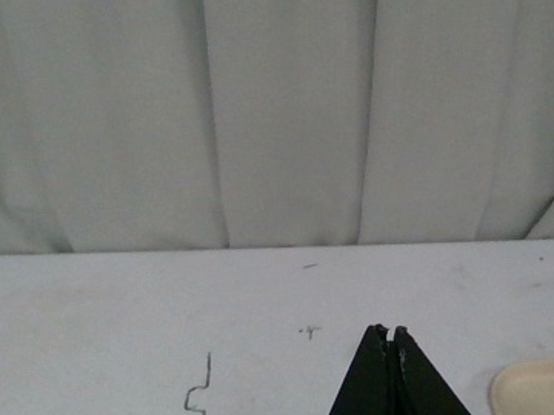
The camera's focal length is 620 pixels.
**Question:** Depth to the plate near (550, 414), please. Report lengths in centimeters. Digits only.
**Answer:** 40.2

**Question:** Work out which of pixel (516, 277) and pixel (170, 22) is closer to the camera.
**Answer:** pixel (170, 22)

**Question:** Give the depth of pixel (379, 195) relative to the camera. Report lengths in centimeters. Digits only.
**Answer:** 52.3

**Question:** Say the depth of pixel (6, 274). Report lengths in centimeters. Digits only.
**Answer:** 56.2

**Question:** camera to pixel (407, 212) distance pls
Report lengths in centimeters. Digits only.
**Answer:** 53.9

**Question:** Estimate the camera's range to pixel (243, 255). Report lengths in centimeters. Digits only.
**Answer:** 56.9

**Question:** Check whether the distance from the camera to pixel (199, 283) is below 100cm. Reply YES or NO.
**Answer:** YES

